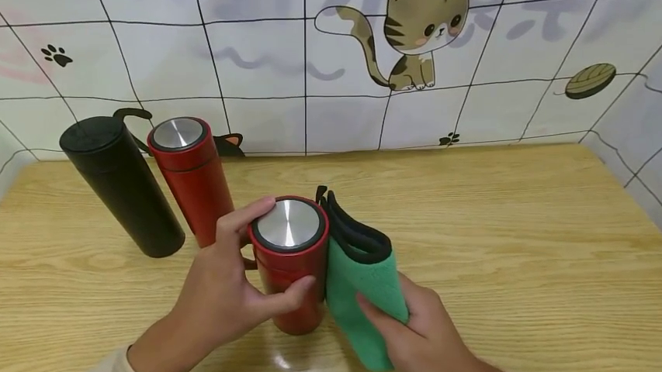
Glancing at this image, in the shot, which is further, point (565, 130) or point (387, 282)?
point (565, 130)

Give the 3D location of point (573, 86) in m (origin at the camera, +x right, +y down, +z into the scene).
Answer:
(0.352, -0.162, 0.582)

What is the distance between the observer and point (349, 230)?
0.31m

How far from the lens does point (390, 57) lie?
48.3cm

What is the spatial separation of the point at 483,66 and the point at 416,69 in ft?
0.32

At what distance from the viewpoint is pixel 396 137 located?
60.4 centimetres

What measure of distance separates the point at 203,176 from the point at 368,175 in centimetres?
31.0

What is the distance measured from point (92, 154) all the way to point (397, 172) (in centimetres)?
45.1

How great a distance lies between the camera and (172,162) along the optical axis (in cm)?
35.6

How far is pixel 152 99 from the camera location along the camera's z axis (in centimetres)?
50.0

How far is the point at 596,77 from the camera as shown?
578 millimetres

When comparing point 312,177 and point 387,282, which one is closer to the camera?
point 387,282

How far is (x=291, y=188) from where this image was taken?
58.7 centimetres

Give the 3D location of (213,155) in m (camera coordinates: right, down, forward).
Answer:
(-0.123, -0.036, 0.377)

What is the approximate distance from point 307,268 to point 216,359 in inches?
7.92

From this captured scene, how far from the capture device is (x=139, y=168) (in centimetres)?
38.8

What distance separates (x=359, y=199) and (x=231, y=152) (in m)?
0.23

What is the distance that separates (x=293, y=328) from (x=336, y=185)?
10.39 inches

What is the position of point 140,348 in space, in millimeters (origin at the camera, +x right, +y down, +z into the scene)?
(-157, 149, 286)

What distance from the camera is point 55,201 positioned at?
0.55m
